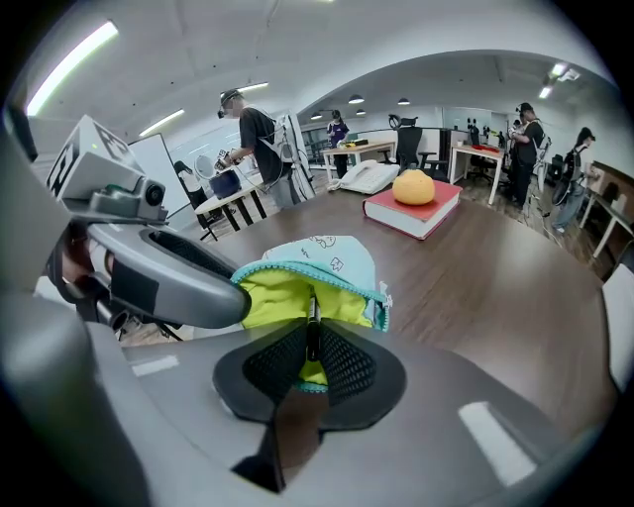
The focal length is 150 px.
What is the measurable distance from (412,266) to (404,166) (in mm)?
1947

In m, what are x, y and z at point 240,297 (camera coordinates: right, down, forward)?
(-0.042, 0.028, 0.076)

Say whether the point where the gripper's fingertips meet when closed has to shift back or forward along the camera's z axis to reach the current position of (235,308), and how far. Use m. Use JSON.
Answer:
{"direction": "back", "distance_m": 0.035}

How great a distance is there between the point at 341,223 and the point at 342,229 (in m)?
0.032

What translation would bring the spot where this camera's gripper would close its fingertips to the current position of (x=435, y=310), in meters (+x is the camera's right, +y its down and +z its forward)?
(0.175, 0.035, 0.060)

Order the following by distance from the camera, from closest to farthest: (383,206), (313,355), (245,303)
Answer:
(245,303) → (313,355) → (383,206)

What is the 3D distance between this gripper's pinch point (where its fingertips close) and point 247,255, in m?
0.329

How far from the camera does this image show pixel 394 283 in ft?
0.723

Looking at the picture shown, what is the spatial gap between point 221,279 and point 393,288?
228mm

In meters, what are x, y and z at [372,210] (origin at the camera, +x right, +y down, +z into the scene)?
(0.150, -0.097, 0.367)

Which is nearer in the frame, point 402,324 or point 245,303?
point 245,303

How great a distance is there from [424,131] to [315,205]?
8.267 ft

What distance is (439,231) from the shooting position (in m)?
0.284

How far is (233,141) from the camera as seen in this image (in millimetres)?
3659

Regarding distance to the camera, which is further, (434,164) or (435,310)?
(434,164)

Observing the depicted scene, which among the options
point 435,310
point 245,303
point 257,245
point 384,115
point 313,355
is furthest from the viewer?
point 384,115

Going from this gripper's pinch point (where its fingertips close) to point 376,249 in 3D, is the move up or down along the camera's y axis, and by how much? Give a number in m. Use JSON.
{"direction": "up", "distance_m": 0.051}

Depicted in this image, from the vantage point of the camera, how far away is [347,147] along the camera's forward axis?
92.66 inches

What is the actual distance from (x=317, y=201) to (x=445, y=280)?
1.587ft

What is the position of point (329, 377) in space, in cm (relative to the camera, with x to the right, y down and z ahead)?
(1.0, 9.4, 8.8)

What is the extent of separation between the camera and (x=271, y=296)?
3.85 inches

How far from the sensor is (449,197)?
0.293 meters

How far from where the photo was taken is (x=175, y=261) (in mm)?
63

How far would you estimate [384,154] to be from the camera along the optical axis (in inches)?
87.21

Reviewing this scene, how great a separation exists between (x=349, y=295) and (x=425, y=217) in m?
0.262

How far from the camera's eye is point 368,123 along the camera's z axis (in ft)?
13.010
